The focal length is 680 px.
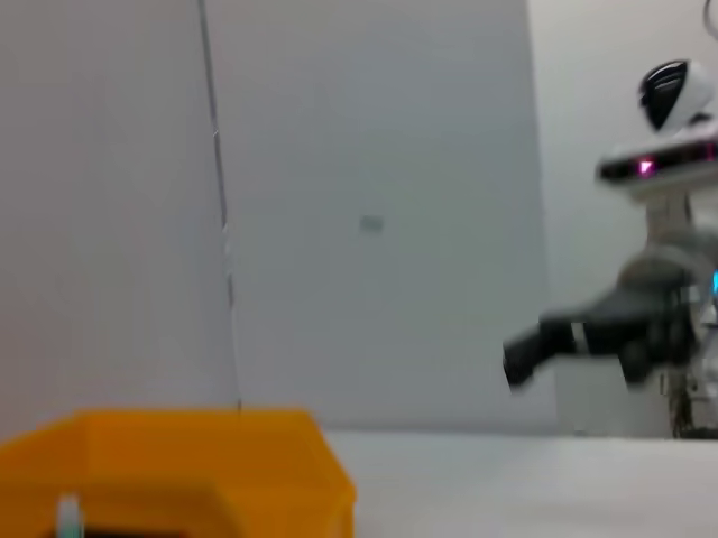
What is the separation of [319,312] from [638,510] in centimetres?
42.1

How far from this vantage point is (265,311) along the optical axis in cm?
86.3

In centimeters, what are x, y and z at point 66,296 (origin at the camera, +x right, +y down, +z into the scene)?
(-25.1, 2.2, 60.8)

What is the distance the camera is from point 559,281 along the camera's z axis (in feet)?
7.676

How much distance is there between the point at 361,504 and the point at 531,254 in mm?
346

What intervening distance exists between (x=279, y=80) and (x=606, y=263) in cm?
174.9

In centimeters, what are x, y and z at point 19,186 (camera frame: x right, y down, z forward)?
(-27.3, -7.0, 56.9)

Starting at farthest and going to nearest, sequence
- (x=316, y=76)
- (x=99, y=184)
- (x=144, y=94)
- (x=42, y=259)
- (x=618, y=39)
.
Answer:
1. (x=618, y=39)
2. (x=316, y=76)
3. (x=144, y=94)
4. (x=99, y=184)
5. (x=42, y=259)

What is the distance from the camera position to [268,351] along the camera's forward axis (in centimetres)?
86.4

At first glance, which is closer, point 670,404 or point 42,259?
point 42,259

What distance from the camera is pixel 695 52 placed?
2.209 meters

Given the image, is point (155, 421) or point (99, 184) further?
point (99, 184)

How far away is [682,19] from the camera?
2.213 meters

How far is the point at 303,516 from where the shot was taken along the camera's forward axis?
0.474m

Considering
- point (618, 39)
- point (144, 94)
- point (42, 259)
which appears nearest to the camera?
point (42, 259)

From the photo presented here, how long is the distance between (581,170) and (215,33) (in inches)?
67.69

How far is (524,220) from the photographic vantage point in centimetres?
78.4

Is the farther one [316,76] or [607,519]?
[316,76]

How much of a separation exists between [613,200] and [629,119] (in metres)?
0.267

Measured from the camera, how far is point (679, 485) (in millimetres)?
603

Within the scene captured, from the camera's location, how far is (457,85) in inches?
31.25

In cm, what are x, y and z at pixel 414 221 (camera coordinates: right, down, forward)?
(7.6, -6.0, 81.2)

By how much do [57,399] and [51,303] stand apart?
0.083 meters
